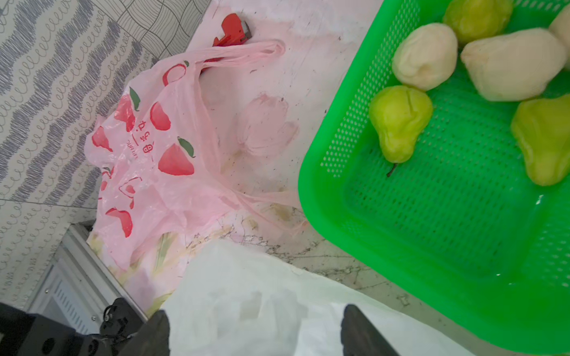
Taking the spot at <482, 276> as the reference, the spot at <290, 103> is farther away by 11 cm.
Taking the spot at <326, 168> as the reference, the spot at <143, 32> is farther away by 16 cm.
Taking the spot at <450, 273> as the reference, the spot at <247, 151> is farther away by 11 cm.
